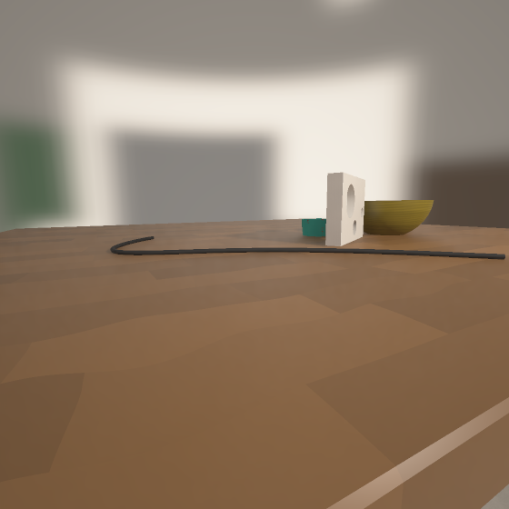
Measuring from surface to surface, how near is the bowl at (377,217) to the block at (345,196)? 7 mm
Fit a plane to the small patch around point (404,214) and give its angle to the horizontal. 67 deg
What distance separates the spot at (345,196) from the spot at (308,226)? 139 mm
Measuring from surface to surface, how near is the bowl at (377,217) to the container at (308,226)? 35 mm
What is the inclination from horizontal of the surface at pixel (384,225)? 48 deg
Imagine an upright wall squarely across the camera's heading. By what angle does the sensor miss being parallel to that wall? 9 deg
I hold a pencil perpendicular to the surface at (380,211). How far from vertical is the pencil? 72 deg
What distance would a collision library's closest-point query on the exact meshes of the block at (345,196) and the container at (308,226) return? 31 mm
